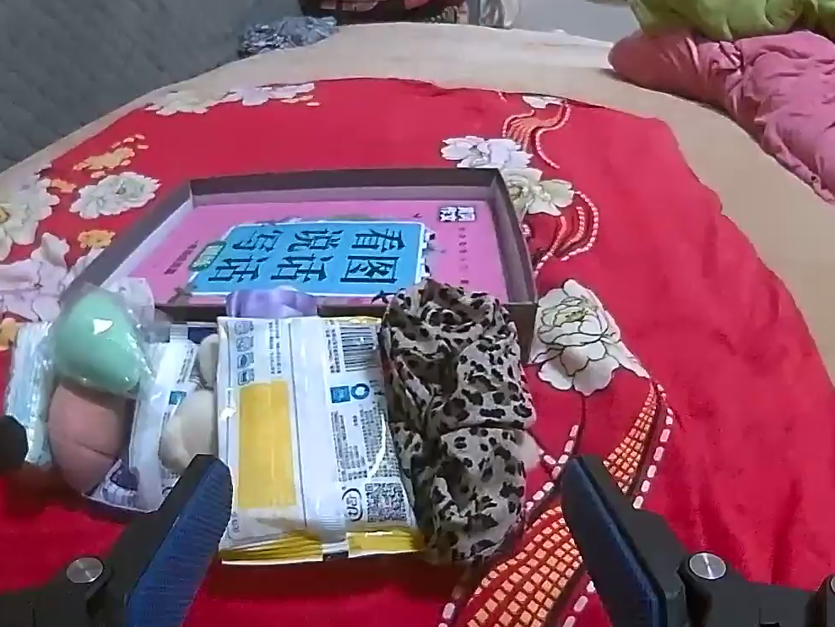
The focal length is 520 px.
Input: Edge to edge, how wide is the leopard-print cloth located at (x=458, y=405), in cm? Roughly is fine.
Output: About 6cm, judging by the image.
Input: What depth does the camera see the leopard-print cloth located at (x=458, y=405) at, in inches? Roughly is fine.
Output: Close to 7in.
